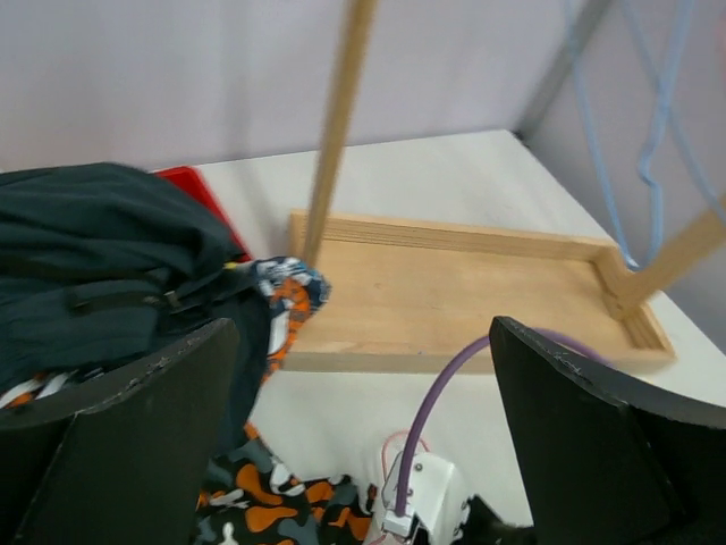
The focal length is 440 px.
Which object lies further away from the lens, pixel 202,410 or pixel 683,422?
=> pixel 202,410
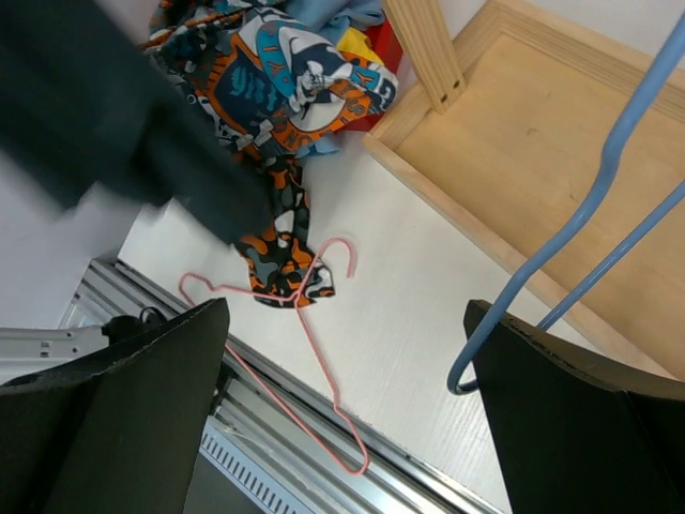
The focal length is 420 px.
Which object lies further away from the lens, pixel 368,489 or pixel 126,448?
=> pixel 368,489
